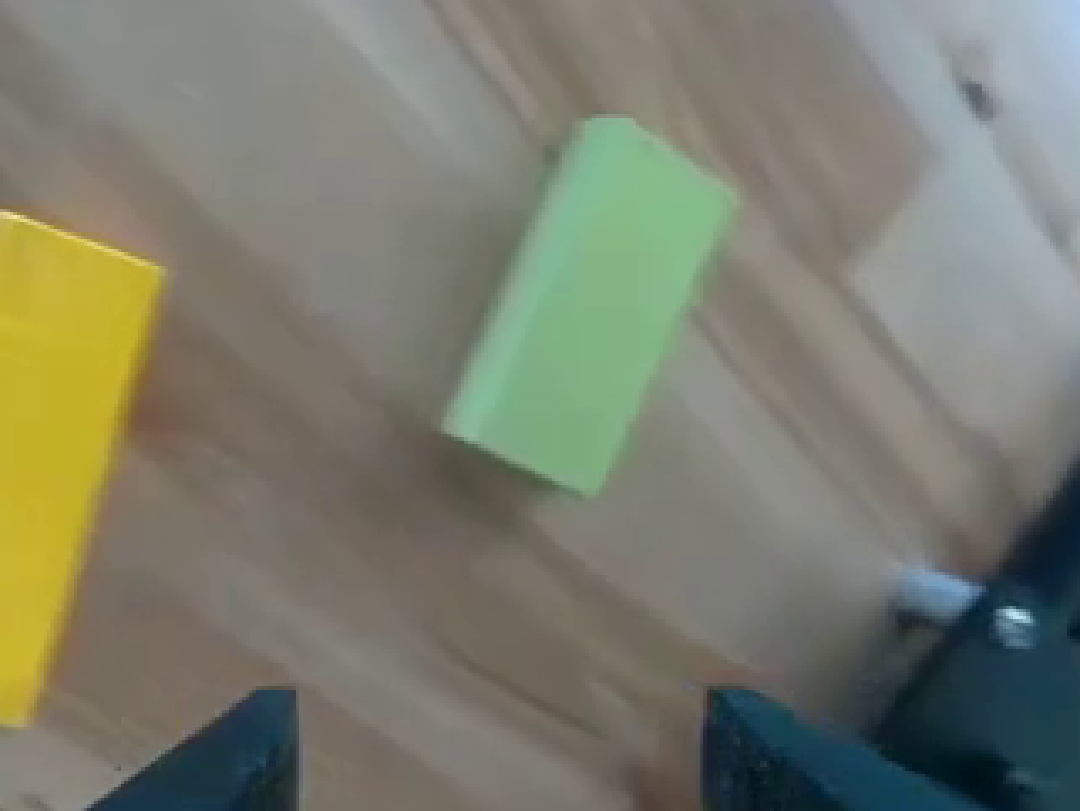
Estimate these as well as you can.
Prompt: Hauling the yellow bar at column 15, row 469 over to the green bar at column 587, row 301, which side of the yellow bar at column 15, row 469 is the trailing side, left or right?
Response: left

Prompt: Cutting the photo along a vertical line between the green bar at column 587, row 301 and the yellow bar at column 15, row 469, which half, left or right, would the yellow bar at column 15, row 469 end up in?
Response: left

